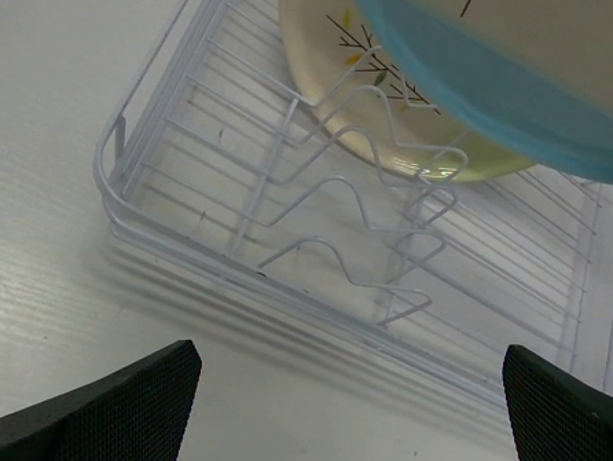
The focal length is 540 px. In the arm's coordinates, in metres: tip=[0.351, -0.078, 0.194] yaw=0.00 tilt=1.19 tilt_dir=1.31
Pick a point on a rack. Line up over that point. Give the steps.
Rack: pixel (206, 216)
Spot straight below the gripper: (181, 382)
Error right in the image ≈ 0.005 m
Error up in the image ≈ 0.098 m
Image right, in the arm's axes = (cos(yaw), sin(yaw)) = (cos(0.00), sin(0.00)) = (1.000, 0.000)
Image up, in the arm's axes = (-sin(yaw), cos(yaw)) = (0.000, 1.000)
Move = error right × image right + error up × image up = 0.005 × (1.000, 0.000) + 0.098 × (0.000, 1.000) = (0.005, 0.098) m
New position = tip + move = (0.351, -0.078) + (0.005, 0.098) = (0.356, 0.020) m
Length of the move = √(0.005² + 0.098²) = 0.098 m
Already lined up (within 0.02 m)? 0.098 ≥ 0.02, so no
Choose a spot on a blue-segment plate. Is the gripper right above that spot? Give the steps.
Blue-segment plate: pixel (522, 92)
Spot straight below the gripper: (181, 382)
Error right in the image ≈ 0.098 m
Error up in the image ≈ 0.125 m
Image right, in the arm's axes = (cos(yaw), sin(yaw)) = (cos(0.00), sin(0.00)) = (1.000, 0.000)
Image up, in the arm's axes = (-sin(yaw), cos(yaw)) = (0.000, 1.000)
Move = error right × image right + error up × image up = 0.098 × (1.000, 0.000) + 0.125 × (0.000, 1.000) = (0.098, 0.125) m
New position = tip + move = (0.351, -0.078) + (0.098, 0.125) = (0.449, 0.047) m
Length of the move = √(0.098² + 0.125²) = 0.159 m
Lined up (within 0.02 m)? 0.159 ≥ 0.02, so no
